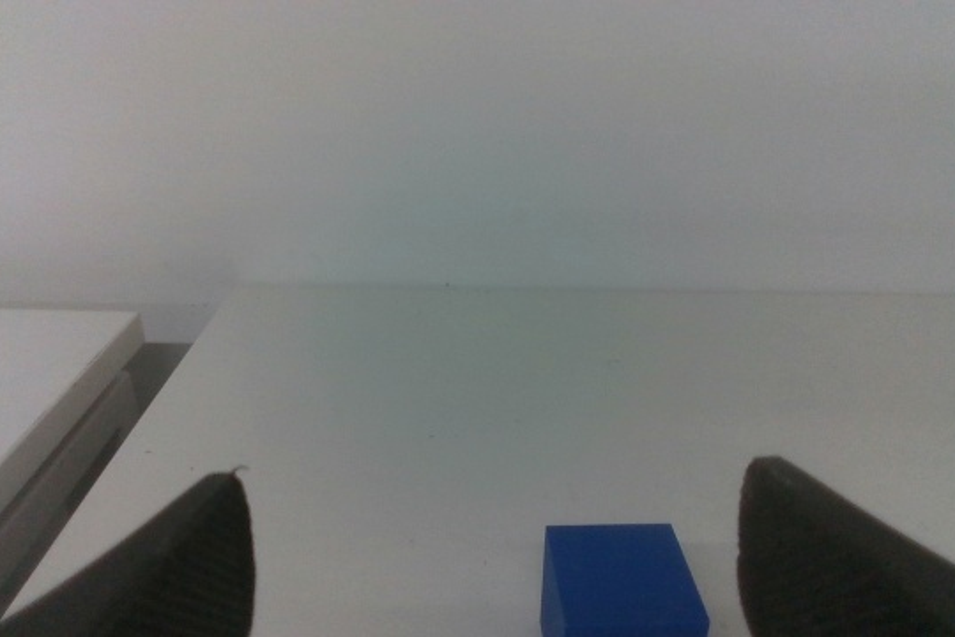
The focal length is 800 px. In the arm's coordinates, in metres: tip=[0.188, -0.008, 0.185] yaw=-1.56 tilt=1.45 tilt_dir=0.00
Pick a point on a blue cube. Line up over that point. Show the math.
Blue cube: at (623, 579)
Where the gripper would land: below the picture
Error right in the picture ≈ 0.059 m
Error up in the picture ≈ 0.121 m
Picture right, in the arm's axes = (cos(yaw), sin(yaw)) = (cos(-1.56), sin(-1.56)) = (0.011, -1.000)
Picture up, in the arm's axes = (-sin(yaw), cos(yaw)) = (1.000, 0.011)
Move = error right × picture right + error up × picture up = 0.059 × (0.011, -1.000) + 0.121 × (1.000, 0.011) = (0.122, -0.058) m
Target = tip + move = (0.188, -0.008) + (0.122, -0.058) = (0.310, -0.066) m
Length of the move = √(0.122² + (-0.058)²) = 0.135 m
Lined up to begin with (within 0.02 m)? 0.135 ≥ 0.02, so no
